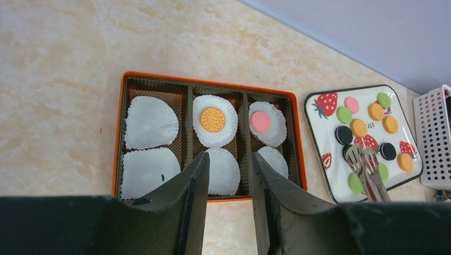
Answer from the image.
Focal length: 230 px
Which answer, left or right, is the true side of the gripper where the pink cookie at x=261, y=122 sits in the camera view?
right
Which direction, left or right, would you tug the orange box at x=119, y=132 to get it farther from the middle of the image?
left
